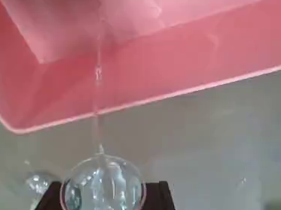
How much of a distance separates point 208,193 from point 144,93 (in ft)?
1.14

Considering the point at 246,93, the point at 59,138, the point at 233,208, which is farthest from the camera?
the point at 233,208

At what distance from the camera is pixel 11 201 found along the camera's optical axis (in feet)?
1.75

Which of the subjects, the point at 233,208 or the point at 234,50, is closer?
the point at 234,50

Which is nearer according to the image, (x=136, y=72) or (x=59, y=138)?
(x=136, y=72)

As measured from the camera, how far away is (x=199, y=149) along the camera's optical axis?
0.45m

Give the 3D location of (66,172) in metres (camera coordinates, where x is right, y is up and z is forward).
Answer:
(-0.122, -0.111, 0.476)

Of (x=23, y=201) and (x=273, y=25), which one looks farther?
(x=23, y=201)

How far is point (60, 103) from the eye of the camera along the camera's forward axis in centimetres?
27.5

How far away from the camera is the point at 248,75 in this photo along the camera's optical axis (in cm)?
23.1

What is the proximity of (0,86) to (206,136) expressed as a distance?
286 mm

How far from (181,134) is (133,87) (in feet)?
0.61

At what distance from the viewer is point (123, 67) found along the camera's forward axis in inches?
11.27

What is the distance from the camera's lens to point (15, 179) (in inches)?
19.21

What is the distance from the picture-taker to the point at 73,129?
1.351 ft

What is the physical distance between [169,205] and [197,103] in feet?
0.90

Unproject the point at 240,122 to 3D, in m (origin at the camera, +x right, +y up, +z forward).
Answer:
(0.139, -0.024, 0.410)

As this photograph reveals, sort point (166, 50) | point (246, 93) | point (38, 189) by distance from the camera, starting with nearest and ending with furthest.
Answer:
point (166, 50) → point (246, 93) → point (38, 189)

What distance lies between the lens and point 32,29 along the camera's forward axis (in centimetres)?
30.5

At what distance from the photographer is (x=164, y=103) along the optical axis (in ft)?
1.26

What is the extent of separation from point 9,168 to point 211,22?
383 millimetres

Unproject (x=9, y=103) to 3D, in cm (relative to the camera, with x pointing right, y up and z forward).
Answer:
(-12.2, 0.2, 26.5)

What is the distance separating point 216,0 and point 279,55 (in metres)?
0.09
